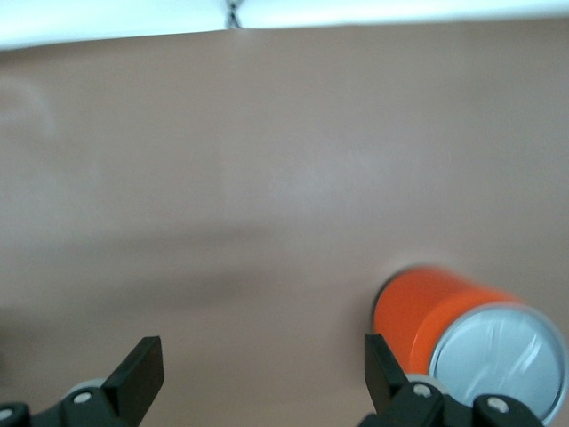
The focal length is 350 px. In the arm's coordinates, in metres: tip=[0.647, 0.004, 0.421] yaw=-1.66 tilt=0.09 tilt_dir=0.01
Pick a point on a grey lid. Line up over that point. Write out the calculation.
Grey lid: pixel (500, 358)
Where the gripper would land: (280, 242)
Offset right in the image ≈ 0.256 m
Offset up in the image ≈ -0.116 m
Image right, in the arm's axes = (cos(yaw), sin(yaw)) = (cos(-1.66), sin(-1.66)) = (-0.089, -0.996)
Image up, in the arm's axes = (-sin(yaw), cos(yaw)) = (0.996, -0.089)
Move = offset right * image right + offset up * image up = 0.256 * (-0.089, -0.996) + (-0.116) * (0.996, -0.089) = (-0.138, -0.245) m
Target = tip + move = (0.647, 0.004) + (-0.138, -0.245) = (0.509, -0.241) m
Distance to move = sqrt((-0.138)^2 + (-0.245)^2) = 0.281 m
Already lined up (within 0.02 m)? 0.281 >= 0.02, so no
